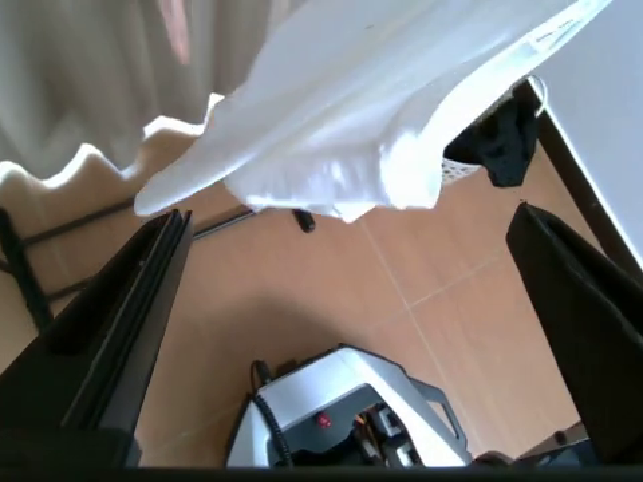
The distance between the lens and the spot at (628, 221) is 1.52 meters.
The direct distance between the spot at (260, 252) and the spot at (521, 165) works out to 0.77 meters.
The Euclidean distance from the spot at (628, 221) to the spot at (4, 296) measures 1.94 meters.
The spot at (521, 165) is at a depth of 1.20 meters.
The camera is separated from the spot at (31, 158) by 1.05 meters.
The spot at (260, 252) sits 1.30 meters from the camera.
